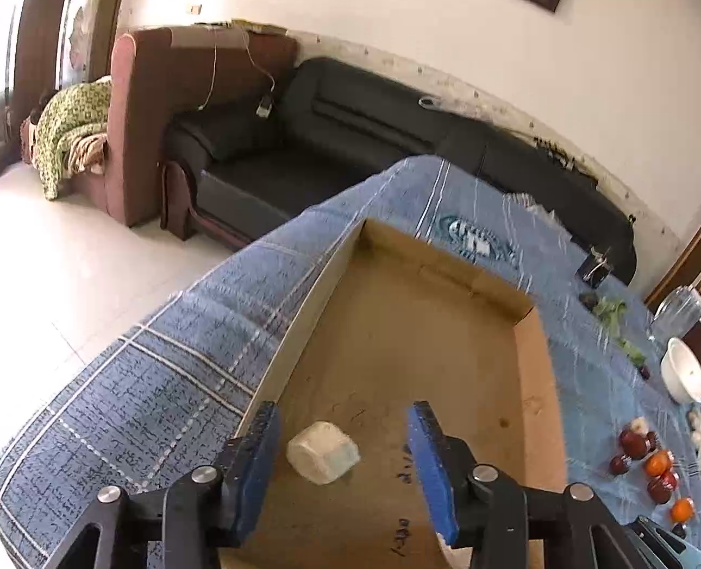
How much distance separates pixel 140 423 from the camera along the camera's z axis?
14.2 cm

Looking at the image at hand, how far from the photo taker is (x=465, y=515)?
0.060 metres

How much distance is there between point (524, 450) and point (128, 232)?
5.379 feet

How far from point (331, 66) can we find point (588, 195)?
130.4 centimetres

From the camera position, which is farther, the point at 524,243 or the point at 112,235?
the point at 112,235

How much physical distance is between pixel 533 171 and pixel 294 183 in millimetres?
977

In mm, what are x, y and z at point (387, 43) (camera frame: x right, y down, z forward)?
(189, -1230, 1362)

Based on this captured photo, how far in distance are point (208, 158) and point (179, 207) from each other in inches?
11.33

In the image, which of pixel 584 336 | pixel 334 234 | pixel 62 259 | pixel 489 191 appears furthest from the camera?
pixel 62 259

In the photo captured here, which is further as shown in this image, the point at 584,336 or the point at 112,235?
the point at 112,235

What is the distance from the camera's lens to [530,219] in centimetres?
66.4

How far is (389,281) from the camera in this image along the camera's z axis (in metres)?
0.313

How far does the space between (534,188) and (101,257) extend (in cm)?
185.5

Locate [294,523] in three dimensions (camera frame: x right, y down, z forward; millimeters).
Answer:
(-29, 120, 136)

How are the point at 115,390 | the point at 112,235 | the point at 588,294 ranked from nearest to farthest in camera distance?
the point at 115,390, the point at 588,294, the point at 112,235

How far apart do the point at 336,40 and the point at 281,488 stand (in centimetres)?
191.8

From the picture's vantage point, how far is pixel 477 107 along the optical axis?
1.246m

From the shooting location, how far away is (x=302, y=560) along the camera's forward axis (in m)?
0.123

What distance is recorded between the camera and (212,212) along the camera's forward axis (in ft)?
3.902

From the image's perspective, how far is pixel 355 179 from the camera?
1397 mm

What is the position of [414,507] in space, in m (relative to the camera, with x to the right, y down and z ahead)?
(0.039, 0.129, 0.160)

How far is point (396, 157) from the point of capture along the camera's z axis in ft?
4.407
